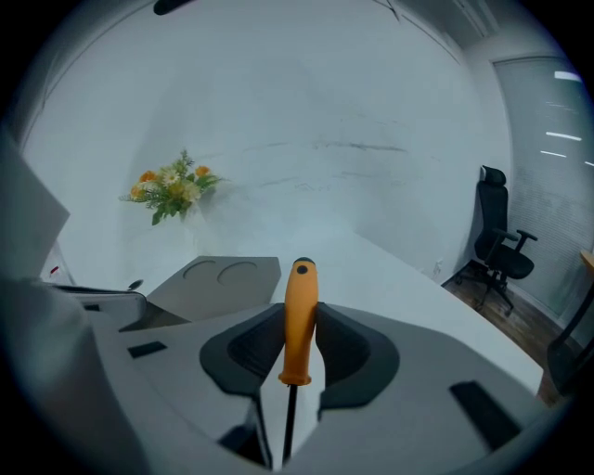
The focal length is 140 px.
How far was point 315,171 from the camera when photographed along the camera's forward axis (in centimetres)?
40.1

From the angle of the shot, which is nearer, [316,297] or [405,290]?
[316,297]

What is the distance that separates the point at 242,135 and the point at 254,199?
185 mm

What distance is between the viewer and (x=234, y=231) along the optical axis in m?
0.407

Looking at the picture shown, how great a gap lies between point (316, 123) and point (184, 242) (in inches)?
21.64

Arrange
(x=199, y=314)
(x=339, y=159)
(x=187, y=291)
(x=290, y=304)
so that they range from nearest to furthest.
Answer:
(x=290, y=304) → (x=199, y=314) → (x=187, y=291) → (x=339, y=159)

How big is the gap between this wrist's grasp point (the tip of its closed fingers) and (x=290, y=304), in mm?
2

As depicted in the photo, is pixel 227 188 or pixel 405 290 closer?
pixel 405 290

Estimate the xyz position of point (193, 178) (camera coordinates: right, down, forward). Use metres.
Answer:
(-0.257, -0.141, 0.274)

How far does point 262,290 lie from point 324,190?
1.135ft

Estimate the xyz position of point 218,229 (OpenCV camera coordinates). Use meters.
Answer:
(-0.251, -0.024, 0.393)

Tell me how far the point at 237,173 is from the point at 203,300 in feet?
1.067

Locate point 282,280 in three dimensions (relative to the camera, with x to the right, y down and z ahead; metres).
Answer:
(-0.040, 0.094, 0.296)

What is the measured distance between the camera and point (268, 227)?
0.428m

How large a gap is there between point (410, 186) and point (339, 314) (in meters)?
0.669

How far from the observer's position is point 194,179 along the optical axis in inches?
10.80

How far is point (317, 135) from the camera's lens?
1.196 ft

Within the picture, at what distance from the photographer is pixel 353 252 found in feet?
1.207

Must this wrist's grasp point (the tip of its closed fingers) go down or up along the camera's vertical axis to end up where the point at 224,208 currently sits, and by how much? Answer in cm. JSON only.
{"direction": "up", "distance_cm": 13.8}

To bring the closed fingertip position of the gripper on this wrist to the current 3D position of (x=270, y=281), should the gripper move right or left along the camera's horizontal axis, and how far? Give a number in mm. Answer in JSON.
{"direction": "left", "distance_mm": 48}

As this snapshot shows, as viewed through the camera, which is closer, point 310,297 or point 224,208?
point 310,297

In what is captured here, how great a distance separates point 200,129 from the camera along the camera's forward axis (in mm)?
281

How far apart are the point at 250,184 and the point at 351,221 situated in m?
0.356

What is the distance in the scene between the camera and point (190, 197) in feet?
0.860

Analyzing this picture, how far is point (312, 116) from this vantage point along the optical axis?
339mm

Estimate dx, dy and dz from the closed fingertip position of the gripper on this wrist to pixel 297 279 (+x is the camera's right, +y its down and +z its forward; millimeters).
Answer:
(4, -17, 9)

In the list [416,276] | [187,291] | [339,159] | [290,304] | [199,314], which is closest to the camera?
[290,304]
